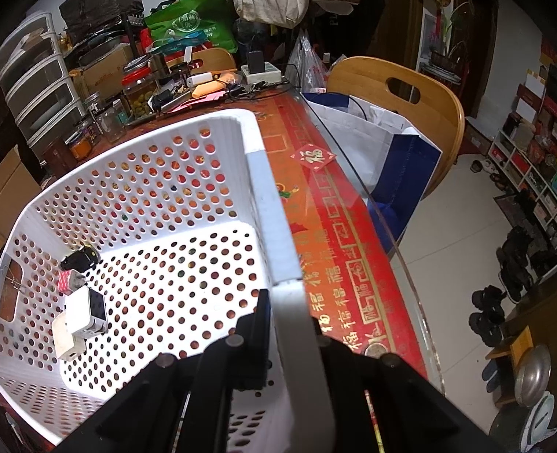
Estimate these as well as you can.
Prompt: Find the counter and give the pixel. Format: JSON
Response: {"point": [336, 221]}

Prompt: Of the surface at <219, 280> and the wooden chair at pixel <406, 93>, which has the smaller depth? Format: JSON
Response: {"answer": "surface at <219, 280>"}

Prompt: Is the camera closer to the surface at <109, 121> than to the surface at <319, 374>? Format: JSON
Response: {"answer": false}

